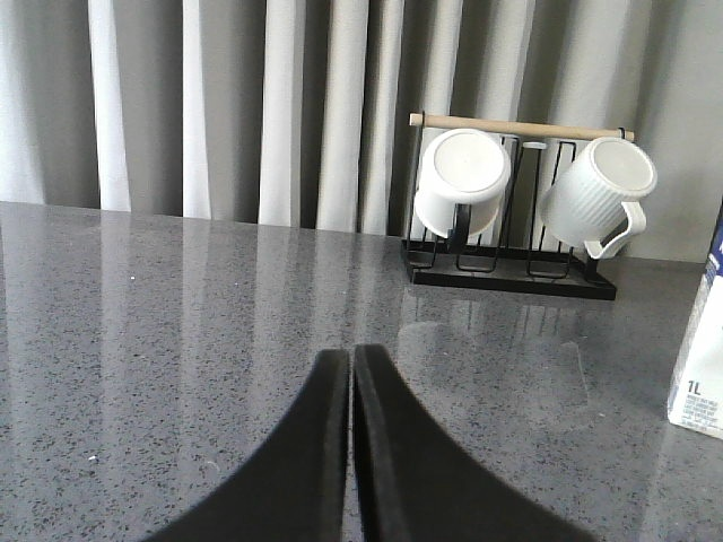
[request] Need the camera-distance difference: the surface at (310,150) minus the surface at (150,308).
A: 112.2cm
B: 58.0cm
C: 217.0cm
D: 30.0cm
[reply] D: 30.0cm
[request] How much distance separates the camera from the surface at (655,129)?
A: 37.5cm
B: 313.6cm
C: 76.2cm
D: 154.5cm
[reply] C: 76.2cm
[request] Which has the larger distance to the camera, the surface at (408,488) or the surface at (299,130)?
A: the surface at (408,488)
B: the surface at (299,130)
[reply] B: the surface at (299,130)
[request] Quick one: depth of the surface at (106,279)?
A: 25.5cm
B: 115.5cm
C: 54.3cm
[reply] C: 54.3cm
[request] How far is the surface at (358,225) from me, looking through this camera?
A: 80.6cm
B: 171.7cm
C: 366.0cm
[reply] A: 80.6cm
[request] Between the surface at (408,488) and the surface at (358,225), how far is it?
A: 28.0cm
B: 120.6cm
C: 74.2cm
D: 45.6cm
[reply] C: 74.2cm
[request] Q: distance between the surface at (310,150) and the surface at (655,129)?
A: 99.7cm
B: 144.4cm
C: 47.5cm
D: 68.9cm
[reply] C: 47.5cm
